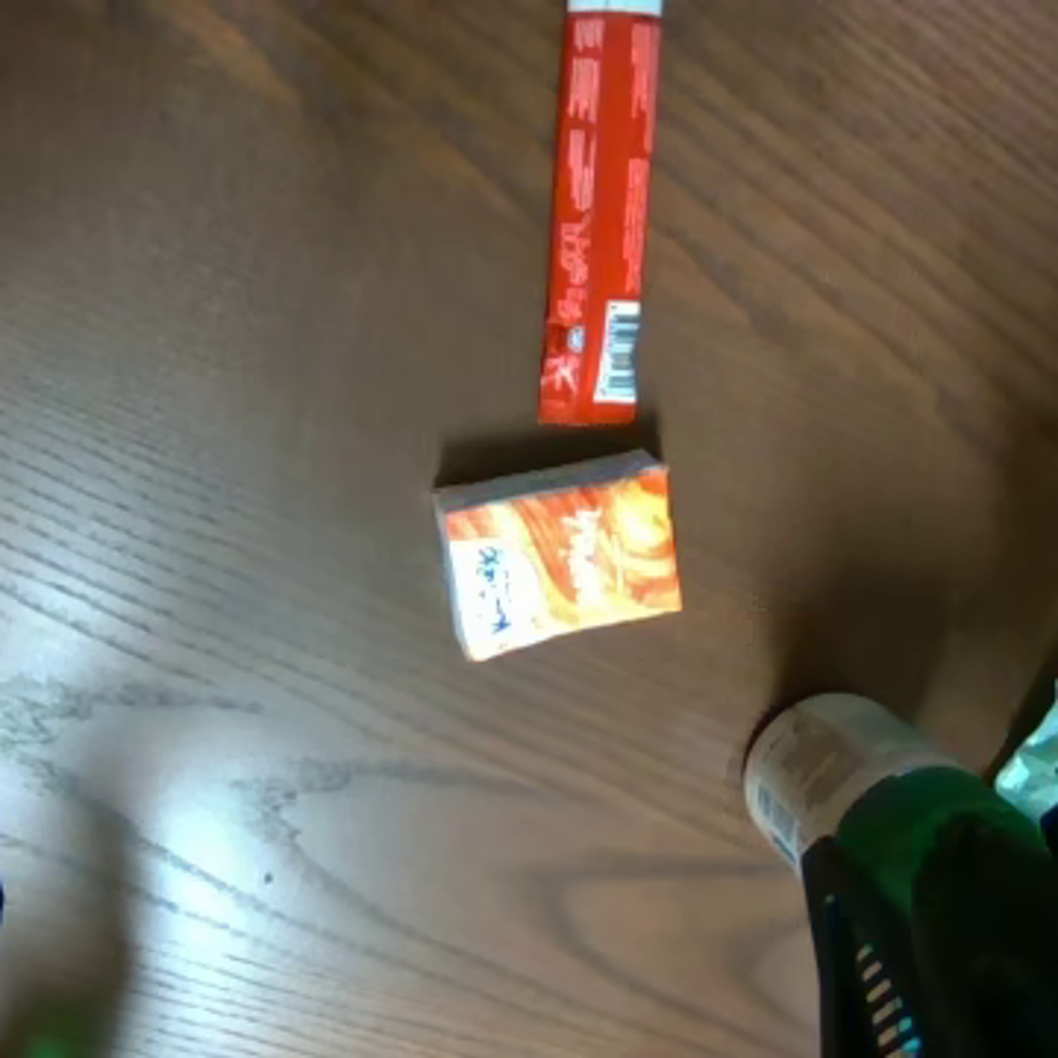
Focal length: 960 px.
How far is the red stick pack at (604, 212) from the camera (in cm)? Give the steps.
True size ≈ 2.9 cm
Opposite edges: (552, 209), (646, 215)
Size in pixels = sqrt((646 - 552)^2 + (215 - 209)^2) = 94 px
Depth = focal length * true size / size in pixels = 960 * 2.9 / 94 = 29.6 cm
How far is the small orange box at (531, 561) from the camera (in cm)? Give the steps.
True size ≈ 7.1 cm
Opposite edges: (452, 577), (671, 534)
Size in pixels = sqrt((671 - 452)^2 + (577 - 534)^2) = 223 px
Depth = focal length * true size / size in pixels = 960 * 7.1 / 223 = 30.6 cm
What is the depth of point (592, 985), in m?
0.385
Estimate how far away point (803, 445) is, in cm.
33.8
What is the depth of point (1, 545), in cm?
29.8
